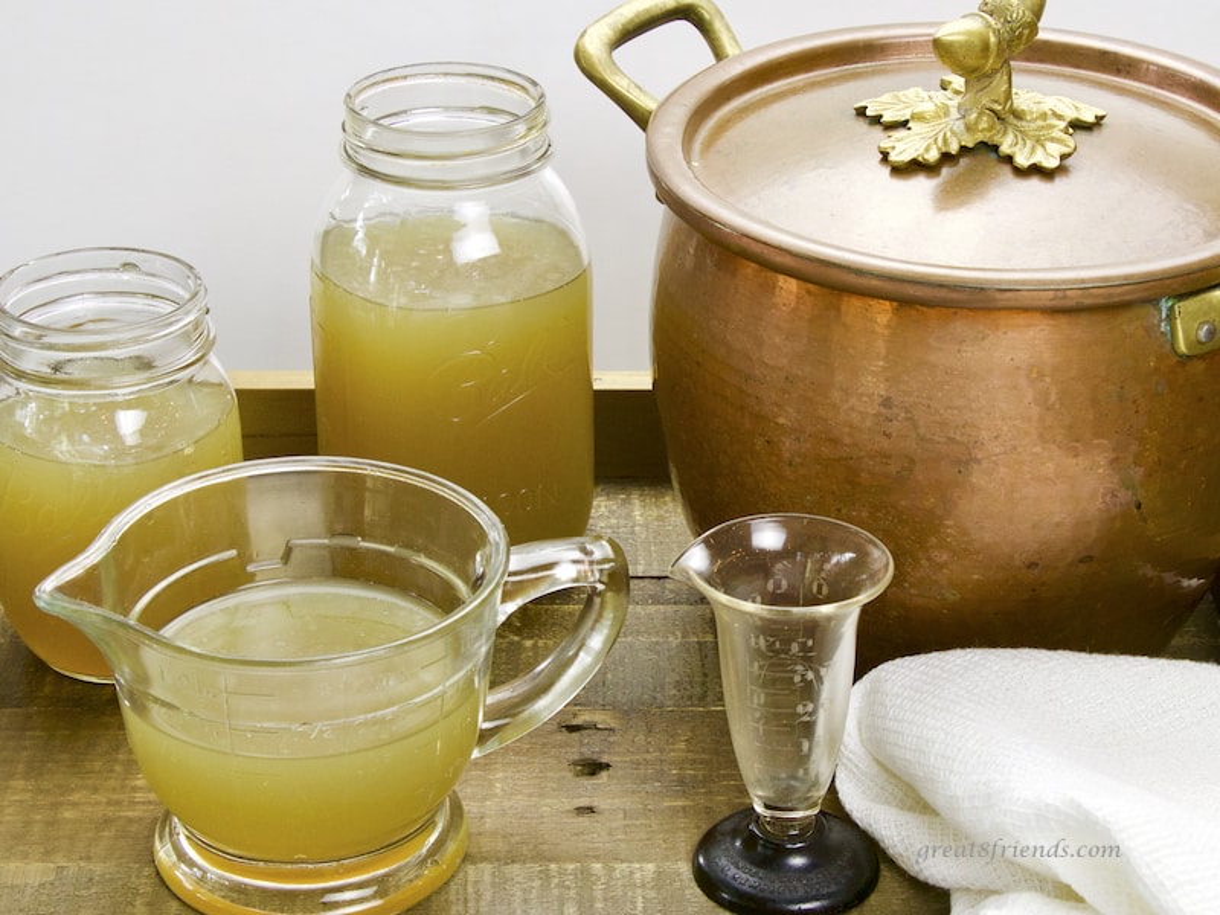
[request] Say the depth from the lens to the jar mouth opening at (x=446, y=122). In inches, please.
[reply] 37.7 in
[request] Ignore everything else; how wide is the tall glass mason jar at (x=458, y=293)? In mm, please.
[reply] 91 mm
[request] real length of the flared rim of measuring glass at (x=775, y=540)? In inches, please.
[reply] 2.4 in
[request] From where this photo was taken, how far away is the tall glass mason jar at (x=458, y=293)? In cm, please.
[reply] 91.3 cm
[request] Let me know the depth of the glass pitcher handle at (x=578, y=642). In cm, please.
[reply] 83.2 cm
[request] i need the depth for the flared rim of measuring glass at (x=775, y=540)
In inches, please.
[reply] 32.3 in
